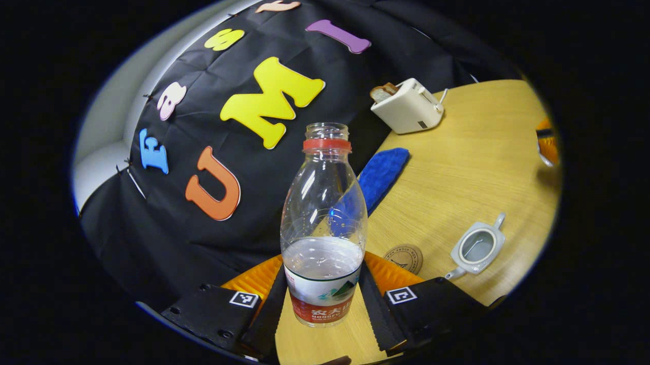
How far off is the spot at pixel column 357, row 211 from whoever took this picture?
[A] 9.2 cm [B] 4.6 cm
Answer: [A] 9.2 cm
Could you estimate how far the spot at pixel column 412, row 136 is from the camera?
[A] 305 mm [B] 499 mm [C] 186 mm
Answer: [B] 499 mm
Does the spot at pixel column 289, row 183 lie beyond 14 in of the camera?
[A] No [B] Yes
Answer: [B] Yes
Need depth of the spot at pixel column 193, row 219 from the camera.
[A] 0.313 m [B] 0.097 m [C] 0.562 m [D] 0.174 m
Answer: [C] 0.562 m
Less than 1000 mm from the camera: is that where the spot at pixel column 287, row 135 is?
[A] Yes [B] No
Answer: [A] Yes
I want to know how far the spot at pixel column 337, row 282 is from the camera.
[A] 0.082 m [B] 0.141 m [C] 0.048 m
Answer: [A] 0.082 m
